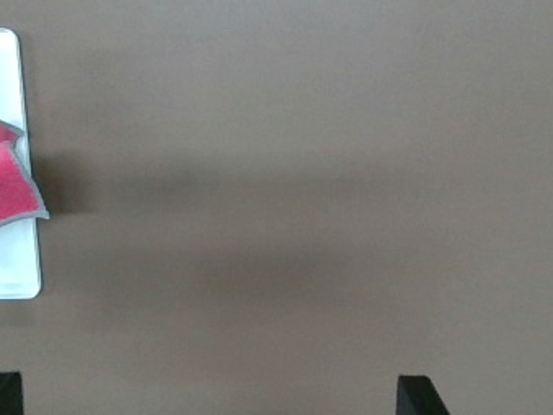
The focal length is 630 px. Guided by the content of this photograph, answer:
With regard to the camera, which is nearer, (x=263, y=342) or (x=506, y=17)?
(x=506, y=17)

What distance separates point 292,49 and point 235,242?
0.179m

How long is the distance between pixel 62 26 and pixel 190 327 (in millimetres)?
293

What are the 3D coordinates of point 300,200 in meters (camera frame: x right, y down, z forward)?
(0.021, -0.007, 0.570)

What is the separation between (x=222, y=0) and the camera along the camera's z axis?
520mm

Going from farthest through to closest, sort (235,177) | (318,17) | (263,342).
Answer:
(263,342) > (235,177) > (318,17)

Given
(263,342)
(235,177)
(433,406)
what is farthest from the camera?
(263,342)

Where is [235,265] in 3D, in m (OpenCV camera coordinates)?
(-0.038, 0.052, 0.584)

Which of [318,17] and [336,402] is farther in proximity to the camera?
[336,402]

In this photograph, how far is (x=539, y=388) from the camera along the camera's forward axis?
24.87 inches

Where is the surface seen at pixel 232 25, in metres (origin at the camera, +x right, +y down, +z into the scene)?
(-0.038, -0.155, 0.526)

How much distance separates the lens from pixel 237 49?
532mm

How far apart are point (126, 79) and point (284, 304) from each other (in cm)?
24.9

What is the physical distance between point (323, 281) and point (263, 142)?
14.1 centimetres

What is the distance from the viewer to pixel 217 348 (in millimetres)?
605

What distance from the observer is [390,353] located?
0.615 meters

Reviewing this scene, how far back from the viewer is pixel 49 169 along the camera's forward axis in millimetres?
552

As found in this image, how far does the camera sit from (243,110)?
546mm

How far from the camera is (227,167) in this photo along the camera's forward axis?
559 mm

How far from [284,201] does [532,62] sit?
24.8 cm

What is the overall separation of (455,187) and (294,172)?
0.479ft

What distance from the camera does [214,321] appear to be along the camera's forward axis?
598 mm

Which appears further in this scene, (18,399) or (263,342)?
(263,342)
